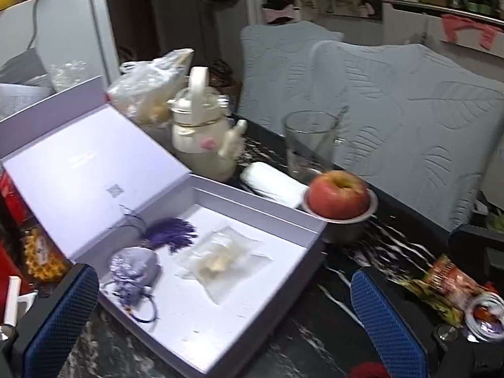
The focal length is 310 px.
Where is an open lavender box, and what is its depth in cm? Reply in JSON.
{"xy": [264, 320], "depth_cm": 27.3}
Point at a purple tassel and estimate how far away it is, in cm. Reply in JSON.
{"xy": [172, 235], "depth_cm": 42.6}
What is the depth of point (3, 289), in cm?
26.7
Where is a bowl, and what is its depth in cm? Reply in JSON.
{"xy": [346, 229], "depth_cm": 35.3}
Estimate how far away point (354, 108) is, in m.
0.59
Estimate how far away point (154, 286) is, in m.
0.36
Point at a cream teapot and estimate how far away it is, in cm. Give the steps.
Location: (205, 133)
Edges: (178, 93), (233, 172)
Span in pixels = √((233 - 178)² + (172 - 93)²) = 96 px
Real span ≈ 15.8 cm
Distance from the camera = focal length · real span / span in pixels = 310 · 15.8 / 96 = 51.0 cm
